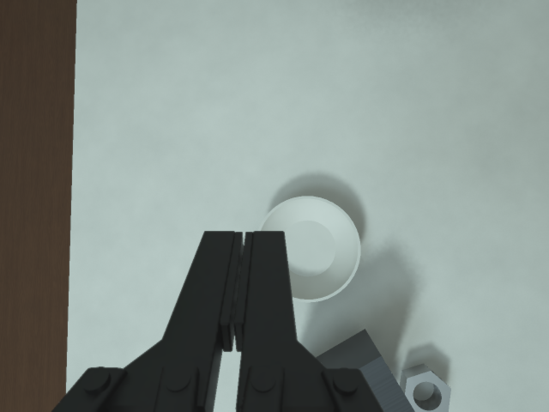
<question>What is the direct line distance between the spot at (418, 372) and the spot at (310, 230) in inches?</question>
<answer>5.4</answer>
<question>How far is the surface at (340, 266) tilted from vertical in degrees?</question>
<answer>43</answer>
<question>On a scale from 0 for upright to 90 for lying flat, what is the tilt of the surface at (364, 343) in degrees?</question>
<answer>0</answer>
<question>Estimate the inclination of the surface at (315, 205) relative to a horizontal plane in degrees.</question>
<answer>54</answer>
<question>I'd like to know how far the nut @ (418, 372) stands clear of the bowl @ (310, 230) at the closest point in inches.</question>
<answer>3.2</answer>
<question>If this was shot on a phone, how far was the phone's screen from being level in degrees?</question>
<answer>10</answer>
